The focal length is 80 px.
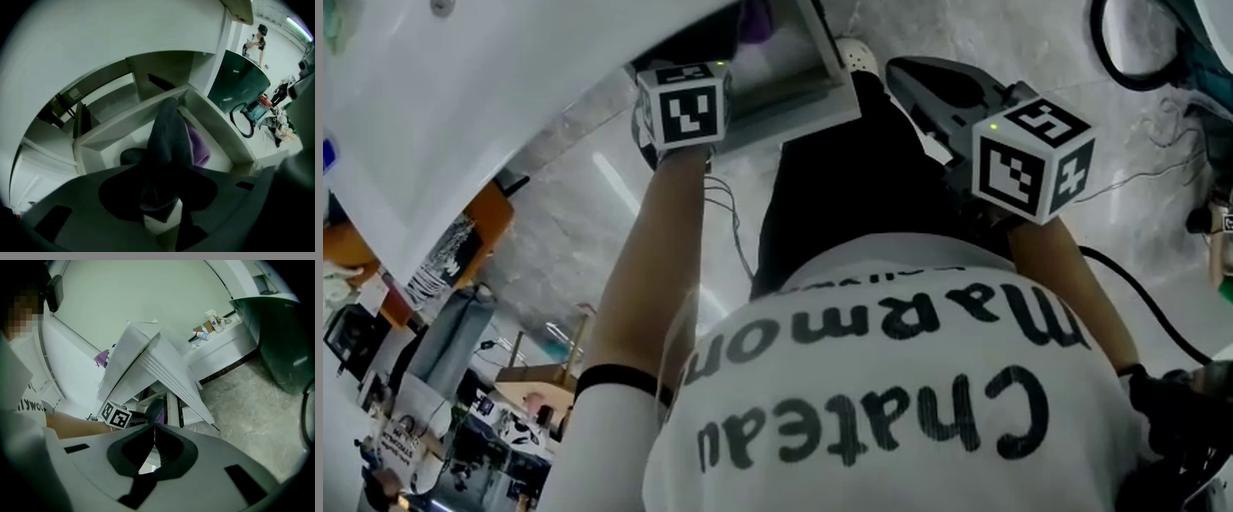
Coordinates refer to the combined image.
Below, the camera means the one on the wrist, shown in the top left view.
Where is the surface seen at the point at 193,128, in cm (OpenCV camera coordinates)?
(6.8, 0.5, 13.8)

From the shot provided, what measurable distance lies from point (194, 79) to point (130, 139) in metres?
0.19

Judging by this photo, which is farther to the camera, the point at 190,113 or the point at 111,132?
the point at 190,113

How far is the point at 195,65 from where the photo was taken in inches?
4.99

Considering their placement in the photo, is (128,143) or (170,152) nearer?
(170,152)

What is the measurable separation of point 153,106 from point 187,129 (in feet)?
0.24

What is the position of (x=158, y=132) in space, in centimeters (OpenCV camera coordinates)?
(0.1, 1.0, 11.3)

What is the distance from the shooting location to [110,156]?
0.13 metres

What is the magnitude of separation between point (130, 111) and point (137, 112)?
1.1 centimetres

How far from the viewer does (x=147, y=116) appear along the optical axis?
14.1 centimetres

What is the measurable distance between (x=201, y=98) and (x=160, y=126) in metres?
0.10

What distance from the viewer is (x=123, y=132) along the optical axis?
13.8 centimetres

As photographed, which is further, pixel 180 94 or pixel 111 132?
pixel 180 94

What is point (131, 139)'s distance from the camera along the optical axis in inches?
5.74

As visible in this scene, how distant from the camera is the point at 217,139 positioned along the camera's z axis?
143 millimetres

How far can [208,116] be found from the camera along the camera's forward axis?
0.14 m

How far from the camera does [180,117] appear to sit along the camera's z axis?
132mm
